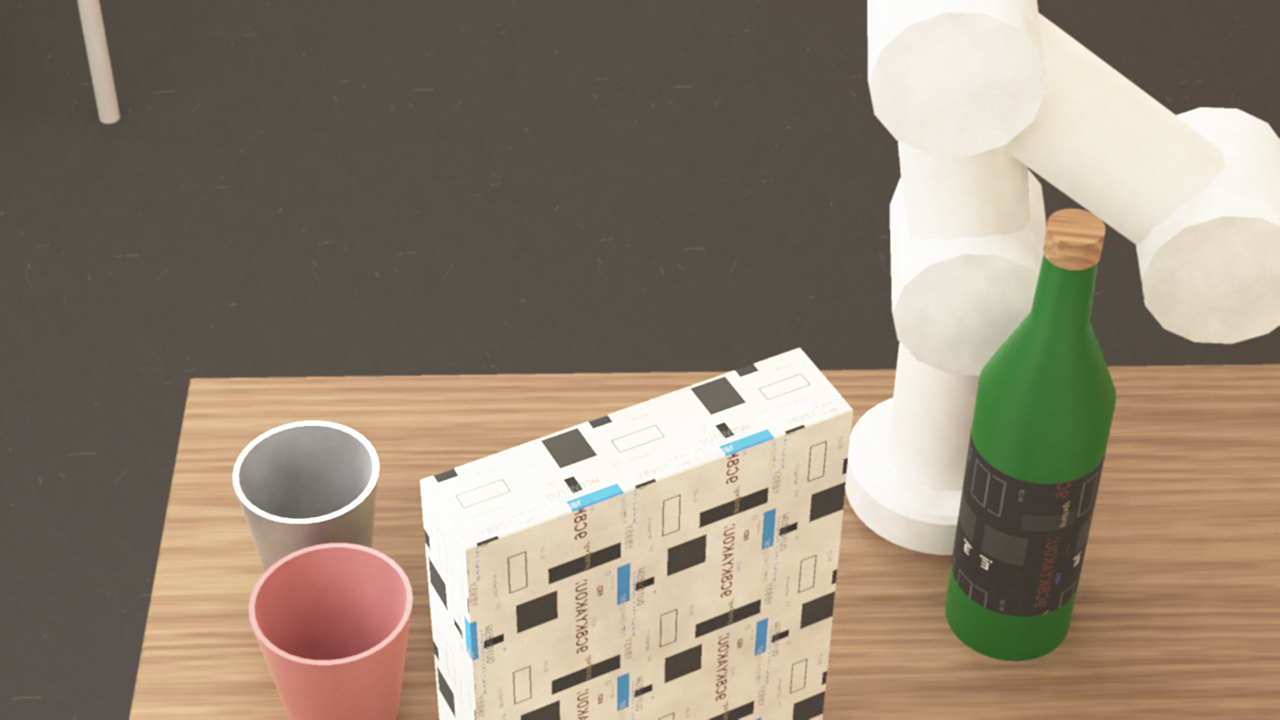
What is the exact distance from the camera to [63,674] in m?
2.363

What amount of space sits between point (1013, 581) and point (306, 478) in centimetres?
42.8

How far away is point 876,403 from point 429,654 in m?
0.361

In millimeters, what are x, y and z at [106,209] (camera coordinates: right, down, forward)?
(-710, -200, 2957)

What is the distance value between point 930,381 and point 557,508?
1.204 feet

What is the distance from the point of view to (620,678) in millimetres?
1135

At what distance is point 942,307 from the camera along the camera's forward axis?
4.157ft

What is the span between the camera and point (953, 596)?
1332mm

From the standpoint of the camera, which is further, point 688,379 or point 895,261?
point 688,379

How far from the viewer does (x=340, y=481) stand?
135.3cm

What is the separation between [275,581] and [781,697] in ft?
0.960

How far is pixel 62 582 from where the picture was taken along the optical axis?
2.460 meters

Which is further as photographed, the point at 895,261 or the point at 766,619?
the point at 895,261

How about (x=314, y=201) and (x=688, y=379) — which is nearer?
(x=688, y=379)

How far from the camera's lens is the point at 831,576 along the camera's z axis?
116.9 centimetres

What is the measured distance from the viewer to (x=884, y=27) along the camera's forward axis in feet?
3.825

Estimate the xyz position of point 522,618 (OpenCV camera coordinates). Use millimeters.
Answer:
(-56, 124, 1068)
